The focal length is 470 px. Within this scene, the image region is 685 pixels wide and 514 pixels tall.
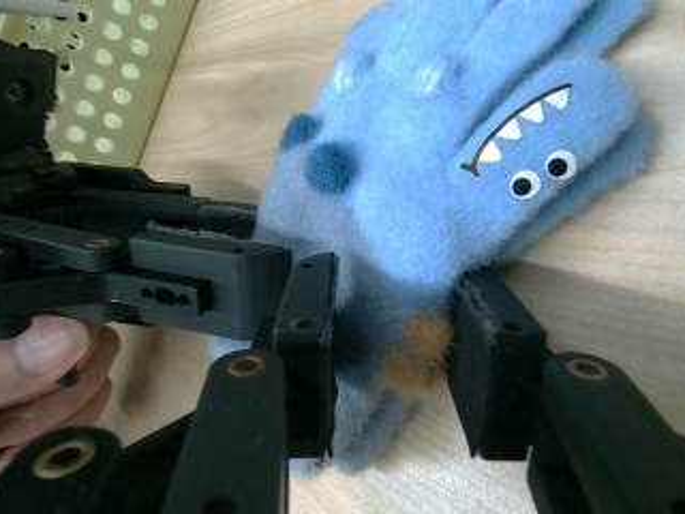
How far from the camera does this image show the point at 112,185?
0.17 metres

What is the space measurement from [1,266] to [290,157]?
0.244ft

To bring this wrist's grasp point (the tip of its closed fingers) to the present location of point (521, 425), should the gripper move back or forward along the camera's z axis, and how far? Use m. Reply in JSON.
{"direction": "back", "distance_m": 0.042}

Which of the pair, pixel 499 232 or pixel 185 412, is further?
pixel 185 412

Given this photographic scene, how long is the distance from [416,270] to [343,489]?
0.205ft

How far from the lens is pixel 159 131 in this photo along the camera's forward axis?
0.28 m

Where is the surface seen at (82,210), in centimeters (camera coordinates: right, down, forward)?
(-8.8, -1.6, 15.7)

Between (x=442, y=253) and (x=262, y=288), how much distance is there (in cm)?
4.3

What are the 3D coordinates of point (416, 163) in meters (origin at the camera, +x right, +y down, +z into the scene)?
(0.017, -0.022, 0.109)

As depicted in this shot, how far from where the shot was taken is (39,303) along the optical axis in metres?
0.11

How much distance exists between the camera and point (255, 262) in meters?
0.11

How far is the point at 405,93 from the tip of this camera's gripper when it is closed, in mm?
47

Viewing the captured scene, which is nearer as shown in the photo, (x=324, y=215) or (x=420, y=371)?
(x=420, y=371)

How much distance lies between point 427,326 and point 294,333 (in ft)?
0.12

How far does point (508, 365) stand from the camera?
0.07 m

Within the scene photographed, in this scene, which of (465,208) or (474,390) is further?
(465,208)

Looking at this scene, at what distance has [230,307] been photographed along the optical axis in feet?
0.37

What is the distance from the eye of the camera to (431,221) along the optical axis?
10.3 cm

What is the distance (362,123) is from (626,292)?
7.1 cm

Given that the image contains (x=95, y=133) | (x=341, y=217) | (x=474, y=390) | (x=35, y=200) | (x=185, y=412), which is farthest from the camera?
(x=95, y=133)

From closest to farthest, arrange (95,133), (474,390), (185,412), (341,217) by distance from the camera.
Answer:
(474,390), (341,217), (185,412), (95,133)

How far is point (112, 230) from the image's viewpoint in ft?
0.52

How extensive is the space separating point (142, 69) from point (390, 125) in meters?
0.21

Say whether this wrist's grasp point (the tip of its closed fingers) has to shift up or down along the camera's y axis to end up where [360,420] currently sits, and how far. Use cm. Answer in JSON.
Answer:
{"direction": "down", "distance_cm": 3.1}

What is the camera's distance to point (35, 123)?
16.0 centimetres

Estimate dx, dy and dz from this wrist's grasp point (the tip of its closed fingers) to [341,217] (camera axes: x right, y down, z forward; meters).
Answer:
(-0.009, -0.017, 0.006)

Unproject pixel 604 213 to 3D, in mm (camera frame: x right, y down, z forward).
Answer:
(52, -9, 92)
